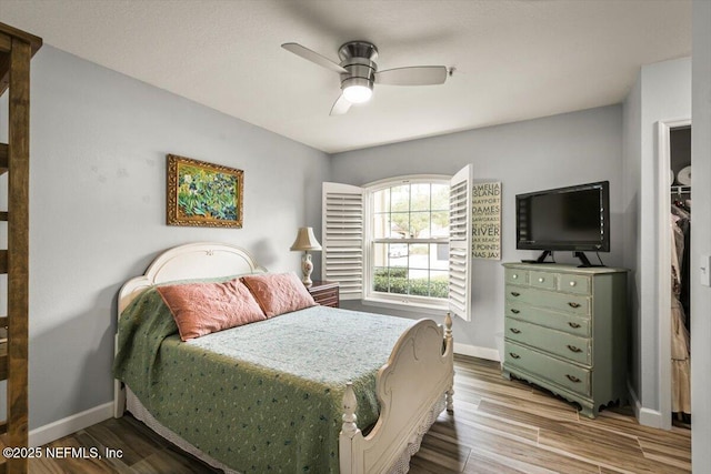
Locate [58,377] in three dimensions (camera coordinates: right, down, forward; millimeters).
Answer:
(-1936, 919, 2188)

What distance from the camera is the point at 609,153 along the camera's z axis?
306cm

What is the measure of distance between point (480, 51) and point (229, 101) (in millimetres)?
2093

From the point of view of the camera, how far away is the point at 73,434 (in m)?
2.22

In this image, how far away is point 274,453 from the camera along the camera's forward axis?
4.98ft

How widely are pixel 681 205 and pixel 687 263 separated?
0.48 meters

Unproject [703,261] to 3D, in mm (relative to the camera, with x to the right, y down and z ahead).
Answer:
(1190, 84, 1147)

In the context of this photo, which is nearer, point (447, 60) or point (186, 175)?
point (447, 60)

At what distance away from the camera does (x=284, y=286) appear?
3043mm

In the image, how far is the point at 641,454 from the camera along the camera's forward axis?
2059 mm

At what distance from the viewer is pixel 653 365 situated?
2348mm

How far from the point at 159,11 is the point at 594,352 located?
11.7 feet

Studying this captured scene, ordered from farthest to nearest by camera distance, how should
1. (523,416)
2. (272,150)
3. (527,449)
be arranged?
1. (272,150)
2. (523,416)
3. (527,449)

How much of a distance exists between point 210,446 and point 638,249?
3.15 metres

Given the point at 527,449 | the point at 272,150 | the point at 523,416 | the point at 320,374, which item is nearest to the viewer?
the point at 320,374

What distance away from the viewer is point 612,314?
8.45 ft

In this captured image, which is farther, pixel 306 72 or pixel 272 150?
pixel 272 150

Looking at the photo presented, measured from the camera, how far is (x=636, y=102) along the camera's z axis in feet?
8.33

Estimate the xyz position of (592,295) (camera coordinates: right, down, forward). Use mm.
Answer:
(1757, 436, 2486)

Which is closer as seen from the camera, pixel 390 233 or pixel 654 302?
pixel 654 302

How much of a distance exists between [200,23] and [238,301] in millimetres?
1840

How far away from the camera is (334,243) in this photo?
437 cm

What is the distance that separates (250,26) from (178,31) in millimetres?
443
